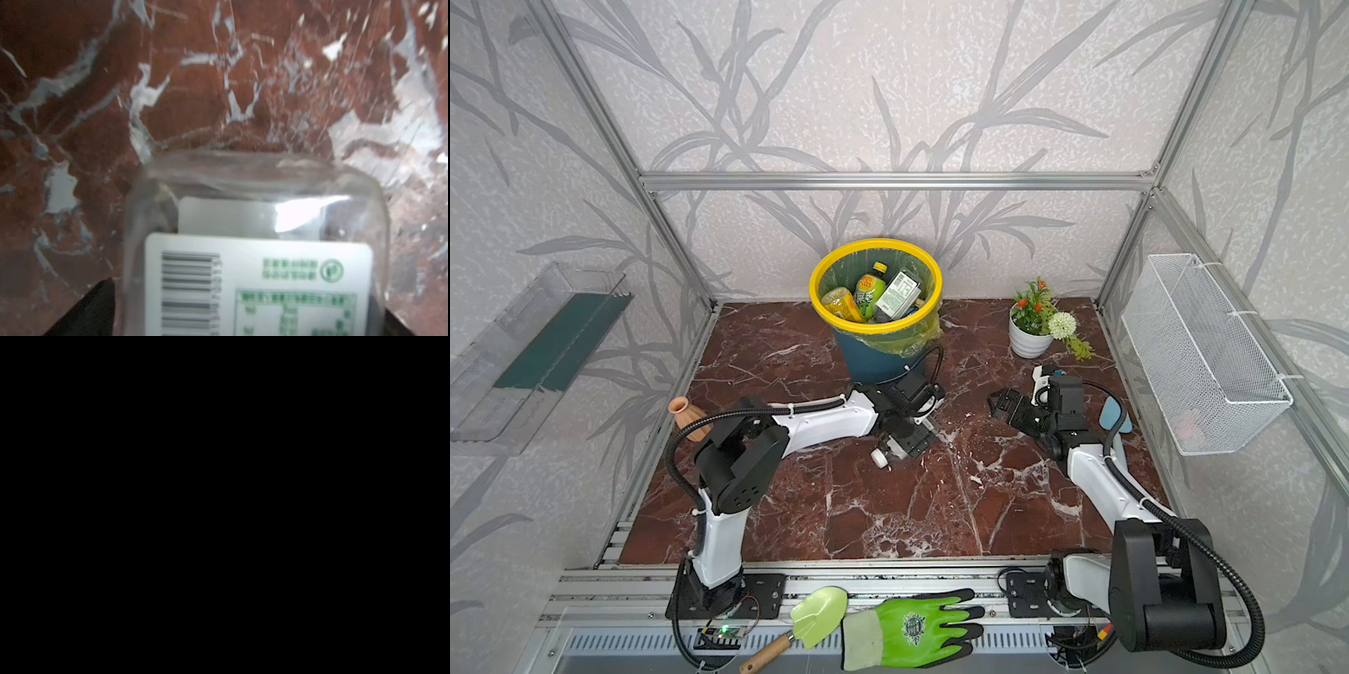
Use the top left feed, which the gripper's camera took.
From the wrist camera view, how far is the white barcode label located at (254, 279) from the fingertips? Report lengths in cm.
4.1 centimeters
